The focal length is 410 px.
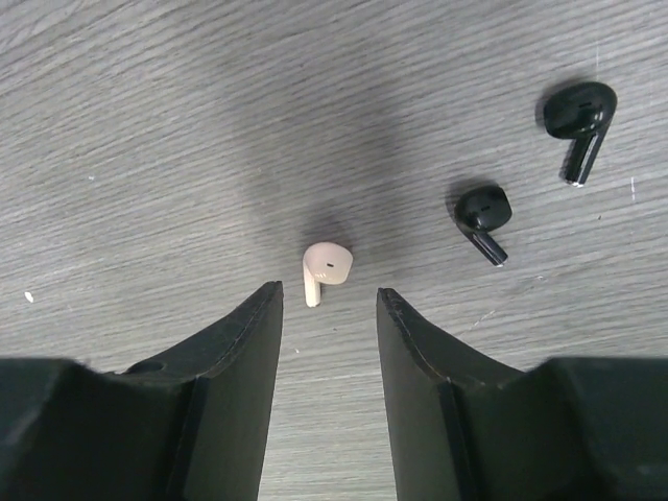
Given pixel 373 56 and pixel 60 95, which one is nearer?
pixel 373 56

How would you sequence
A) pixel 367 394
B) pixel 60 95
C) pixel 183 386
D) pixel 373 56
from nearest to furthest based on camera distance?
pixel 183 386 → pixel 373 56 → pixel 60 95 → pixel 367 394

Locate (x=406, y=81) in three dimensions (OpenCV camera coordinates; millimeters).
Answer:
(22, -52, 126)

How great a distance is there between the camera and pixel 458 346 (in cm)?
9.1

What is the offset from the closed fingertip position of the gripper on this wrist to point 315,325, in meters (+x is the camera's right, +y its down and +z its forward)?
(-0.006, 0.014, 0.027)

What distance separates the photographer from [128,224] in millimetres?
167

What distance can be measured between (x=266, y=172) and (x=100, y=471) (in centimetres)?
11.7

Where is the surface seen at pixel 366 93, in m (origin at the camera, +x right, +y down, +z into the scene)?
(0.010, -0.050, 0.129)

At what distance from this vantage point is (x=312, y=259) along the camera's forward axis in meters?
0.151

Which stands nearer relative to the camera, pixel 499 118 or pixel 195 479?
pixel 195 479

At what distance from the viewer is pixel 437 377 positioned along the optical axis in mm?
69

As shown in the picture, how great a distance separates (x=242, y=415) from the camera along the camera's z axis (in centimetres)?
8.8

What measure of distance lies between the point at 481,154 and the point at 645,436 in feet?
0.375

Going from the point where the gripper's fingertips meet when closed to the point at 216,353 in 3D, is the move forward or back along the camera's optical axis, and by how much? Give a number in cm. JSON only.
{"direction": "back", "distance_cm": 6.5}

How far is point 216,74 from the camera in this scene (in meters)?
0.134

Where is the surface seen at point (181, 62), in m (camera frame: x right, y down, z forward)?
(-0.051, -0.062, 0.134)

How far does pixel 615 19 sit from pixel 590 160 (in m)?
0.038

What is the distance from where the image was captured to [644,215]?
0.133 metres

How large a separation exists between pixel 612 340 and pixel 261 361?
0.445ft

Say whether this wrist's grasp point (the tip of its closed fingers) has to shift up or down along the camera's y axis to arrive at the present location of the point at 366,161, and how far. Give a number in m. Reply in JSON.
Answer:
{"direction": "up", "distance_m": 0.048}

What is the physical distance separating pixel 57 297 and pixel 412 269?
0.167m

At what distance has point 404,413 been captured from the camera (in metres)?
0.090

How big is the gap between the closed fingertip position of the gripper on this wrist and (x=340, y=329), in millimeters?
31

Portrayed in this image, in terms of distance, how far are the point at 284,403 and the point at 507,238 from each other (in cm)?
13.2

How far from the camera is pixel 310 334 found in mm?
179

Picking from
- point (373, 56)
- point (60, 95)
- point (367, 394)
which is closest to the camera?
point (373, 56)

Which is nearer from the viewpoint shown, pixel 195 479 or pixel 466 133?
pixel 195 479
